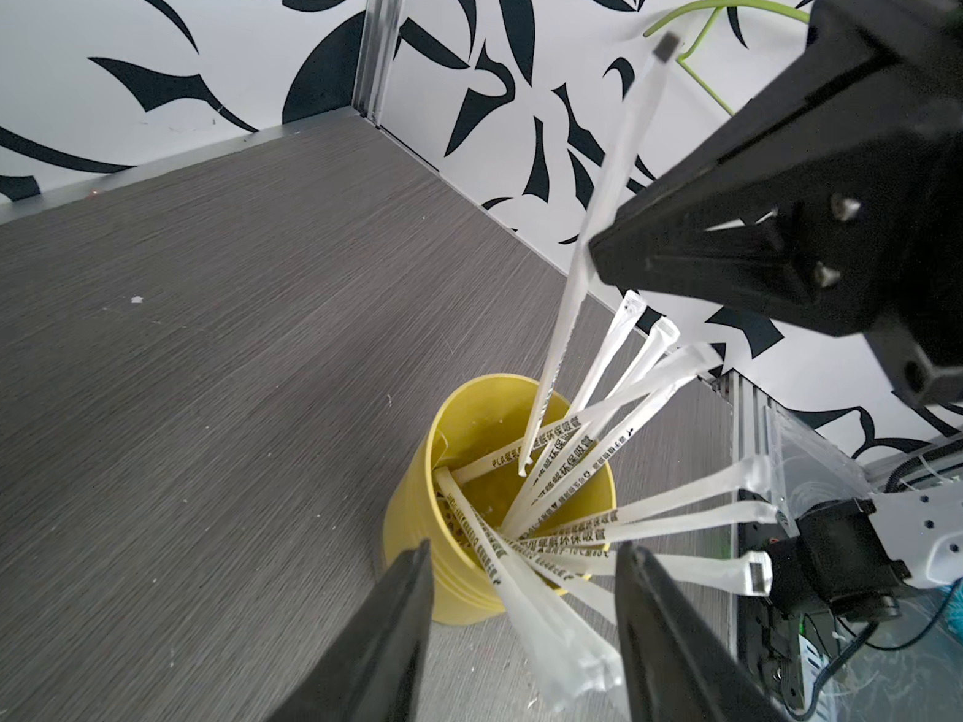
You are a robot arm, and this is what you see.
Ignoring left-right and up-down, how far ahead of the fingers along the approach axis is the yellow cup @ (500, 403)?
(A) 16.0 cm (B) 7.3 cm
(A)

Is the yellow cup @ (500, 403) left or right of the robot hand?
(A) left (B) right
(A)

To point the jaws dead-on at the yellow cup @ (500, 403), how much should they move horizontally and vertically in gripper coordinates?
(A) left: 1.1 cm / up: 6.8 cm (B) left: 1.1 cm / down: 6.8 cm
(B)

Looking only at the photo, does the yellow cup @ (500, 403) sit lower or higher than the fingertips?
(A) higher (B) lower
(A)

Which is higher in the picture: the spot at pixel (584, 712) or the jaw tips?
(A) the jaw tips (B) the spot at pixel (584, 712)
(A)

